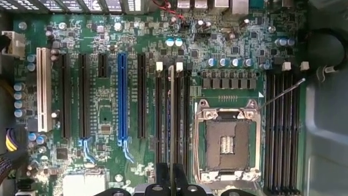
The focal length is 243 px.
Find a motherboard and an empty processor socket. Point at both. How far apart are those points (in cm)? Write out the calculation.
Motherboard: pixel (102, 119), depth ≈ 26.4 cm
Empty processor socket: pixel (226, 140), depth ≈ 26.9 cm
Gap in the image plane ≈ 13.9 cm
Depth gap = 26.9 - 26.4 = 0.5 cm
Distance = √(gap in the image plane² + depth gap²) = √(13.9² + 0.5²) = 13.9 cm
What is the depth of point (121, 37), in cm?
26.0
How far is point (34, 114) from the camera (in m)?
0.258
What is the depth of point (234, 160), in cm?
27.0
